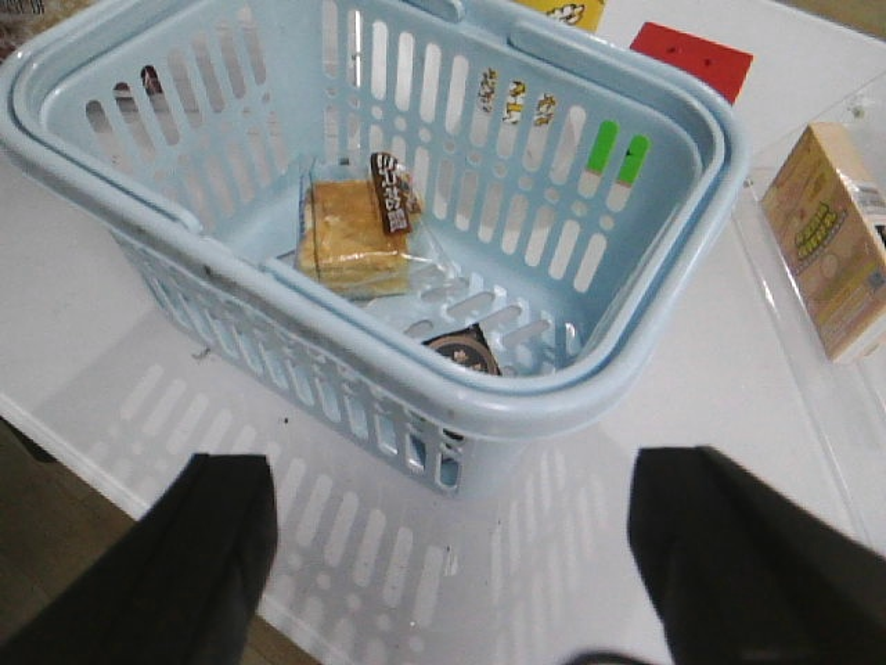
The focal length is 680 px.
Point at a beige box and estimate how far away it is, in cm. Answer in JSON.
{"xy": [823, 201], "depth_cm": 47.5}
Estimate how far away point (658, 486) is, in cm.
10.1
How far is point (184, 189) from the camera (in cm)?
43.3
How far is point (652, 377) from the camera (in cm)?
46.0
